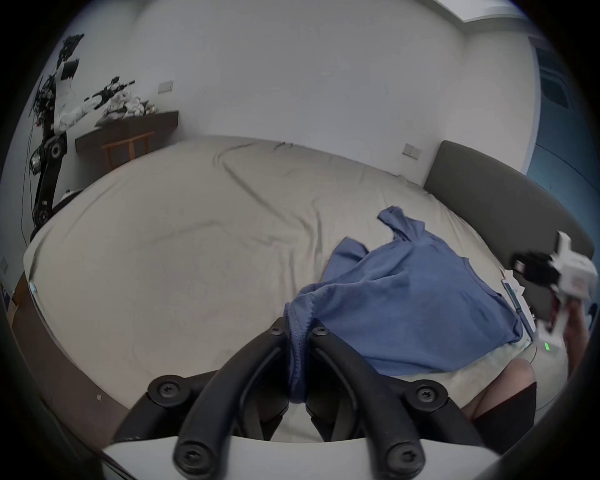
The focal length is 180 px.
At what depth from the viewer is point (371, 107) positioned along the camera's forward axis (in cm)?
102.2

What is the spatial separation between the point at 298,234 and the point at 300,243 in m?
0.028

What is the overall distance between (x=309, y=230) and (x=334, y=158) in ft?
3.033

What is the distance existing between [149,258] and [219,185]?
1.039 feet

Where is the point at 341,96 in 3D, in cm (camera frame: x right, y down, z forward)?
(29.9, -104.8, 98.8)

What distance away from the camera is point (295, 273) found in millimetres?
282

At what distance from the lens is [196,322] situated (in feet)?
0.602

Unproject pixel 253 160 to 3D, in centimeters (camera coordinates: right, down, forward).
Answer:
(-20.9, -36.0, 72.7)

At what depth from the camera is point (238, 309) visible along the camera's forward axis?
214 millimetres

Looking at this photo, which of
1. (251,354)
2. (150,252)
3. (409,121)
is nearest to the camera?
(251,354)

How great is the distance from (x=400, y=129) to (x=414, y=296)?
141.9 cm

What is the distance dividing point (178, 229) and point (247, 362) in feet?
1.090

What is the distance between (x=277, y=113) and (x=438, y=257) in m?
1.326

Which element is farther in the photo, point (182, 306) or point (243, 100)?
point (243, 100)

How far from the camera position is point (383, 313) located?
23.8 centimetres

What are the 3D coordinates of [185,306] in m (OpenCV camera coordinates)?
(-0.153, 0.087, 0.195)

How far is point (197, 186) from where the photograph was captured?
45.2 cm

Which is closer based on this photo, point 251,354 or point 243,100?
point 251,354

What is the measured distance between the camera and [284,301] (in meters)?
0.238

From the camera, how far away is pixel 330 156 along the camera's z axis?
1.172 m

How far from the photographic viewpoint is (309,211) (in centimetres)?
45.2

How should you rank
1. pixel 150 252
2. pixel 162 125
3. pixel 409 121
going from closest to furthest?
1. pixel 150 252
2. pixel 162 125
3. pixel 409 121
